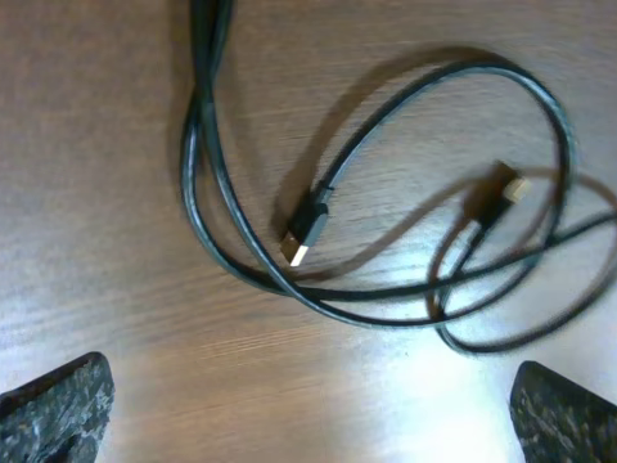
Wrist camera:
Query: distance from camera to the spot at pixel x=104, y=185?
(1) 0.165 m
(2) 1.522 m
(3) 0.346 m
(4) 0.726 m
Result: 1
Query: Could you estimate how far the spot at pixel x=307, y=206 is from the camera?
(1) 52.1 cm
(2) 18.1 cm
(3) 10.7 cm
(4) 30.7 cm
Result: 2
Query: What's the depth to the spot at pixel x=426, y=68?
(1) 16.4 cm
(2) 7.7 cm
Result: 1
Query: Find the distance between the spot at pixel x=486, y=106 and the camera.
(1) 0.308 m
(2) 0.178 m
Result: 2
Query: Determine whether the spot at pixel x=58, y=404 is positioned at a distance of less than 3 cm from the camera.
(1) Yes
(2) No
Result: 2
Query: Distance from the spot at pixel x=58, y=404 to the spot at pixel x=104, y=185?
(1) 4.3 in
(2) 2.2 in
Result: 1
